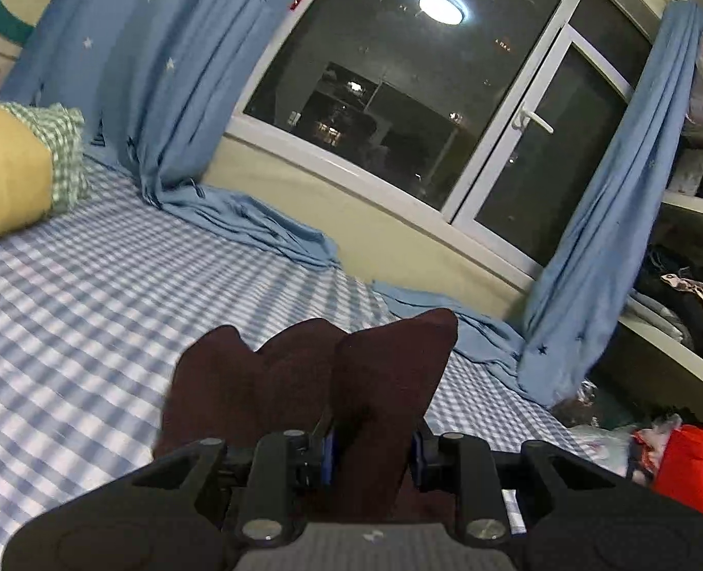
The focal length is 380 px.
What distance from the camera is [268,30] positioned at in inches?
34.92

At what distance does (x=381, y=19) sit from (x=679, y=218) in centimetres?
132.4

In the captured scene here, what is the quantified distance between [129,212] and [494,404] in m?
0.96

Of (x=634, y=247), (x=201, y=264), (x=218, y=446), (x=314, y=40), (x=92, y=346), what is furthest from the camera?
(x=314, y=40)

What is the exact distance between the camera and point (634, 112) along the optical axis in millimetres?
987

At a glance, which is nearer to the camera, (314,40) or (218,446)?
(218,446)

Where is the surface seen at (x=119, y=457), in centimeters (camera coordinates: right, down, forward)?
(-20.2, 13.9, 25.7)

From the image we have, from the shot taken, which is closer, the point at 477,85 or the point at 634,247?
the point at 634,247

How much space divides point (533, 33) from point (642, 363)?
1306 millimetres

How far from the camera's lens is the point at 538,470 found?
7.3 centimetres

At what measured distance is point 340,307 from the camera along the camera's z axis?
2.911 feet

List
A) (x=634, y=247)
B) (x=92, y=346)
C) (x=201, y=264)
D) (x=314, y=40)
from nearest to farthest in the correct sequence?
(x=92, y=346) → (x=201, y=264) → (x=634, y=247) → (x=314, y=40)

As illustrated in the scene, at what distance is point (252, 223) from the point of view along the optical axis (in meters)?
1.04

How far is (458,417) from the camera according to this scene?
64.1cm

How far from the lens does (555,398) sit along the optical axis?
0.98m

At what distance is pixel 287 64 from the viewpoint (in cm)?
113.2

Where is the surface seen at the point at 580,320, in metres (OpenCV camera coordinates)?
(0.702, 0.094, 1.023)

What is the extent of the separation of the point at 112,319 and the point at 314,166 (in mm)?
834

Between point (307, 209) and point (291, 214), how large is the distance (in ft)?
0.17

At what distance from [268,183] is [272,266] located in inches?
13.22

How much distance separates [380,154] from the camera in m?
1.25

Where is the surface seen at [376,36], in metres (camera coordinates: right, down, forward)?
(0.071, -0.877, 1.126)

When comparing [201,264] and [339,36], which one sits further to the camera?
[339,36]
